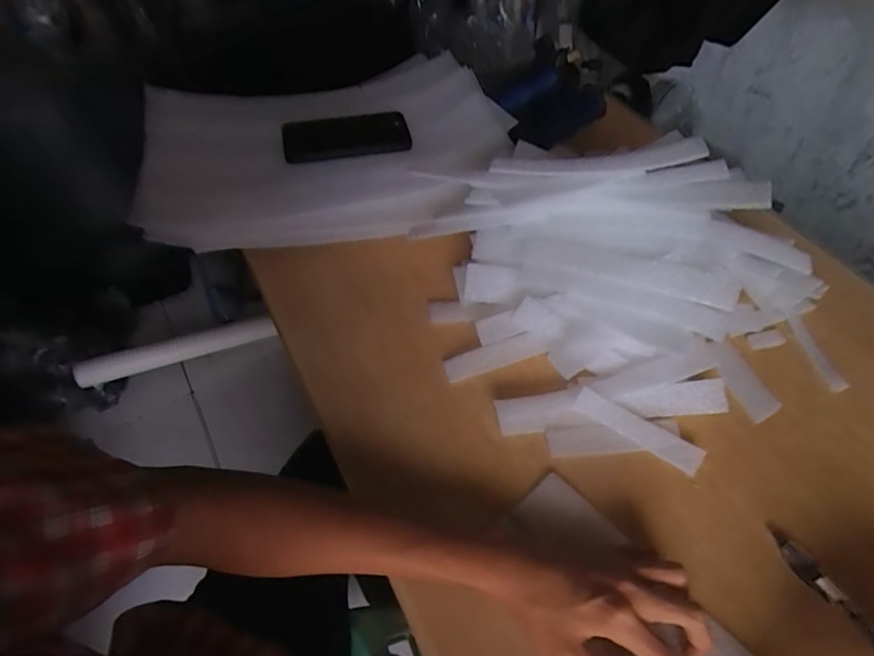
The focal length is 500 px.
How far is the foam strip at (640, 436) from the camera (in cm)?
43.3
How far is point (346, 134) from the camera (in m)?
0.599
